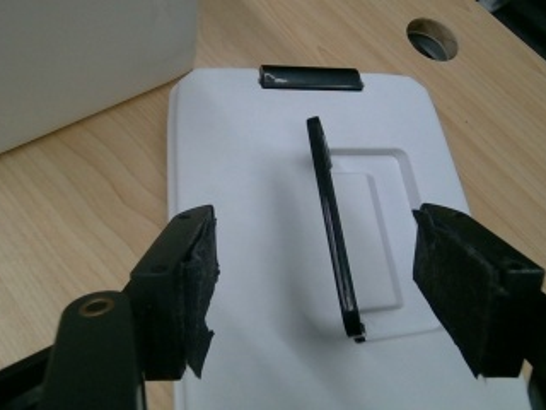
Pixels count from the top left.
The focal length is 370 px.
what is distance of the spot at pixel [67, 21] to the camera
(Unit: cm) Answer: 17.1 cm
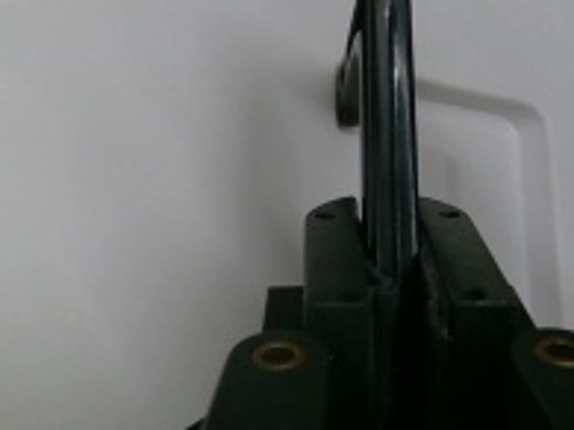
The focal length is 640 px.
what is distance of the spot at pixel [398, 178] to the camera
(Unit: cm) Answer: 9.0 cm
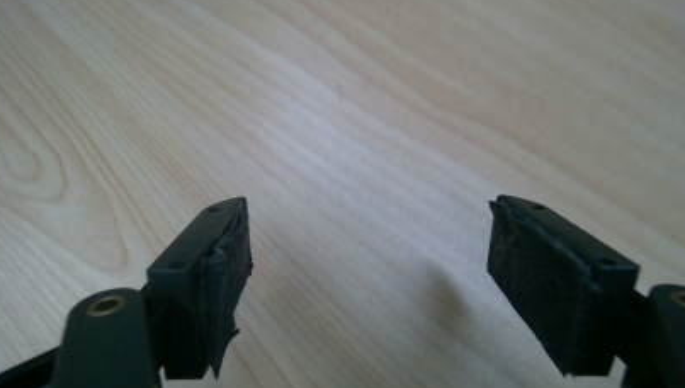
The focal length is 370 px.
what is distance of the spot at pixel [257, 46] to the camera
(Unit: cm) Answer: 16.2 cm
